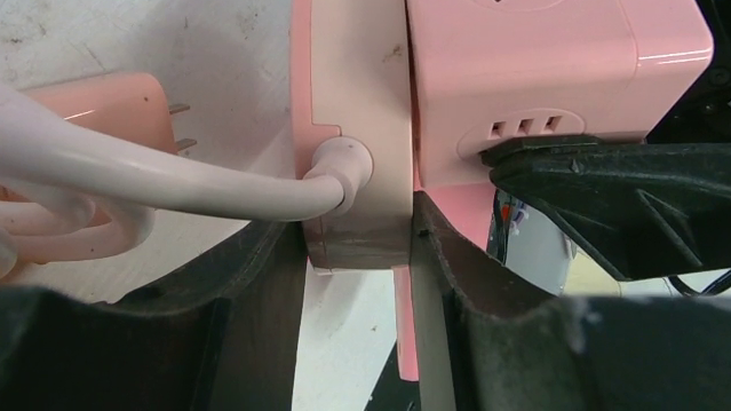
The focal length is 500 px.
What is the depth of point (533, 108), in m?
0.11
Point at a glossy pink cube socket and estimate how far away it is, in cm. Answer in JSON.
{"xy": [561, 36], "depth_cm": 10.0}
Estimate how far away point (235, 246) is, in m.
0.10
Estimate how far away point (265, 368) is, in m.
0.09
